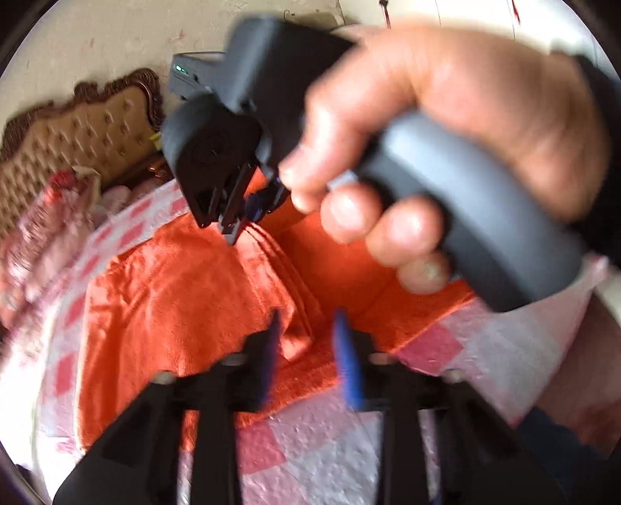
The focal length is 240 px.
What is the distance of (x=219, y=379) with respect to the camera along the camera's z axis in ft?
0.21

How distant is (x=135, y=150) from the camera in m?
1.02

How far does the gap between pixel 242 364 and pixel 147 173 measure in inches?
58.84

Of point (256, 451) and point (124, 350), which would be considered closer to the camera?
point (256, 451)

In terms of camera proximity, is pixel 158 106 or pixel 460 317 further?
pixel 158 106

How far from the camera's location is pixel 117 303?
0.18 meters

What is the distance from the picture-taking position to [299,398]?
117mm

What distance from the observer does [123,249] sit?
0.29 metres

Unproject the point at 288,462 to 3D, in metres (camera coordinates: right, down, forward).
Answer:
(-0.011, 0.107, 0.090)

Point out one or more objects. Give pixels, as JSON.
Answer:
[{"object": "pale wall", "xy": [97, 35]}]

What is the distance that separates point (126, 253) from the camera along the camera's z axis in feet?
0.76

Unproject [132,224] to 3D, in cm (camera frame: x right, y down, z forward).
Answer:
(-32.4, -5.9, 35.2)

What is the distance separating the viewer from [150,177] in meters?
1.14

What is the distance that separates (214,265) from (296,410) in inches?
5.05

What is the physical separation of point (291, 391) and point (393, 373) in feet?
0.25

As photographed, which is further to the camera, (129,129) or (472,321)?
(129,129)

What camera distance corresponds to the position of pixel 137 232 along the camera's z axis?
318 mm

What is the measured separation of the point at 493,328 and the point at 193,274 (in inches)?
8.91
